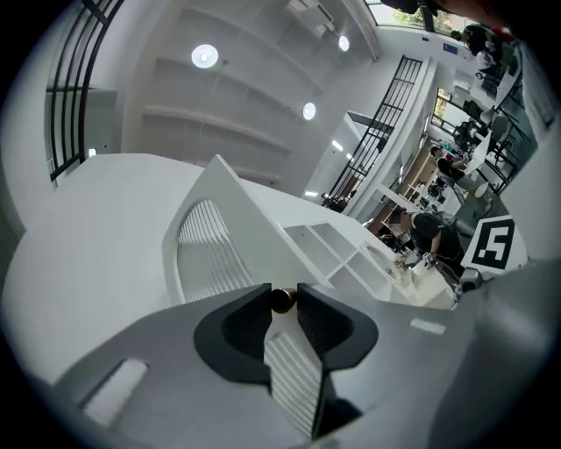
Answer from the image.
The offset in depth of pixel (265,191) relative to pixel (163,206) is 89.4 cm.
The estimated depth of pixel (258,319) from the camera is 8.4 cm.
The distance from pixel (184,122) to pixel (163,206) is 350.6 cm.
Pixel (184,122) appears at a camera distance of 243.2 cm.
Of pixel (166,190) and pixel (294,217), the one sitting further away is pixel (294,217).
The camera sees pixel (347,260) at a depth of 66.6 cm.
The vector from pixel (166,190) to pixel (347,260) has a length of 131.0 cm.
